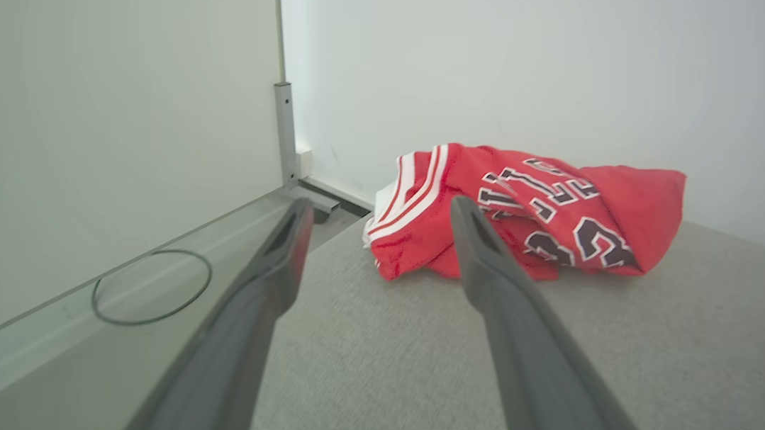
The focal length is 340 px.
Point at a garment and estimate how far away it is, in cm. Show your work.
Position in the image: (590, 217)
Edge pixels: (377, 211), (681, 211)
Apparent size = 681 - 377 = 304 px
Actual size: about 27.4 cm
Distance from the camera = focal length * actual size / apparent size = 340 * 27.4 / 304 = 30.6 cm
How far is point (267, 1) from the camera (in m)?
0.795
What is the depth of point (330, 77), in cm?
92.3
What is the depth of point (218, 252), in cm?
92.9
